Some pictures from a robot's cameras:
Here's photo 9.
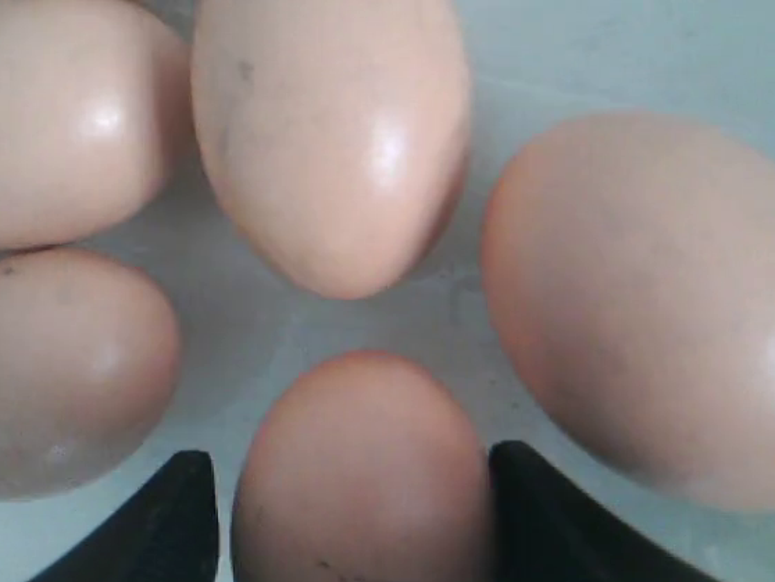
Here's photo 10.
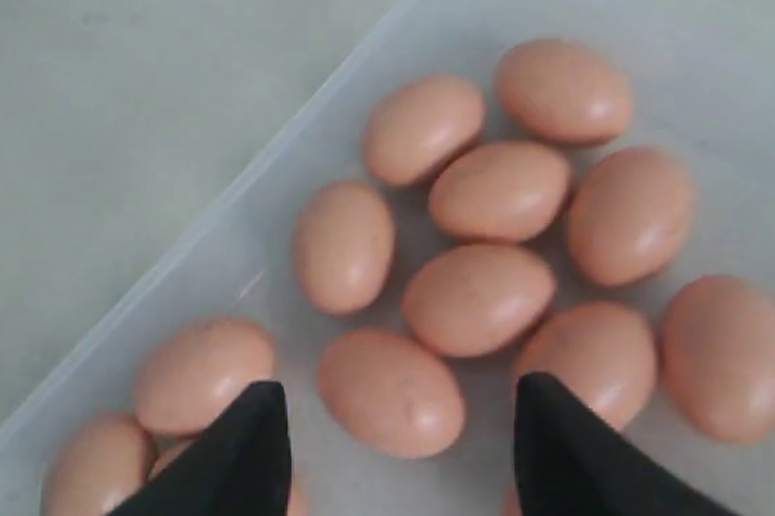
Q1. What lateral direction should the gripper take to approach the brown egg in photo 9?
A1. left

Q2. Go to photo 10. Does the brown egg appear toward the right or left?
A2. right

